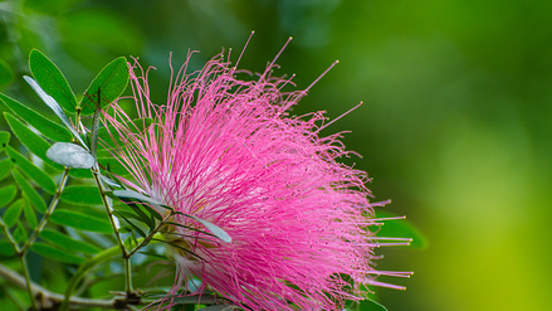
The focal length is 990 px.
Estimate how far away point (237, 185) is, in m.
0.20
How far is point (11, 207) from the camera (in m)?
0.21
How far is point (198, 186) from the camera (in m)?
0.20
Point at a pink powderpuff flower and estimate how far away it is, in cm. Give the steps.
Pixel: (252, 194)
Endpoints: (136, 63), (347, 302)
Span in the image = √((347 − 136)² + (302 − 63)²) = 319 px
True span ≈ 6.4 cm
Distance = focal length × true span / span in the image = 990 × 6.4 / 319 = 19.9 cm
